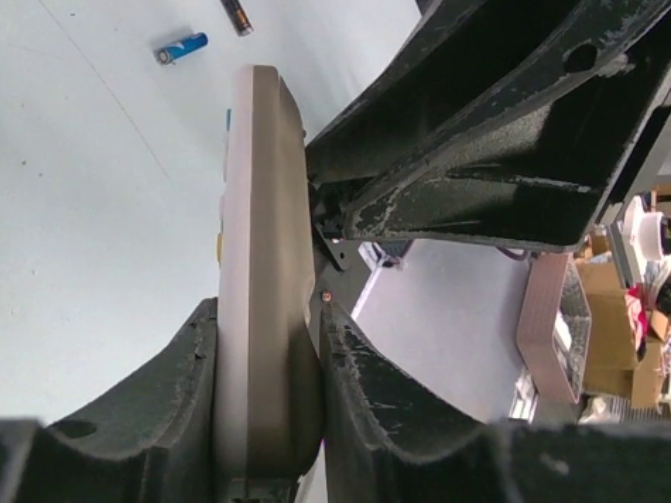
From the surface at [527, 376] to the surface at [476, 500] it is 95.3 centimeters.
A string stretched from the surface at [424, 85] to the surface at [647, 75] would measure 6.5 centimeters.
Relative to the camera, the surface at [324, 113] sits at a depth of 55.6 centimeters.
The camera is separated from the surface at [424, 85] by 20.6 centimeters.
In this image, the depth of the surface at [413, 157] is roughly 18.1 centimeters.
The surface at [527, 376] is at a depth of 94.0 centimeters.
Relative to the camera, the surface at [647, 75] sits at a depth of 17.6 centimeters.
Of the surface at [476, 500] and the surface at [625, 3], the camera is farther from the surface at [625, 3].
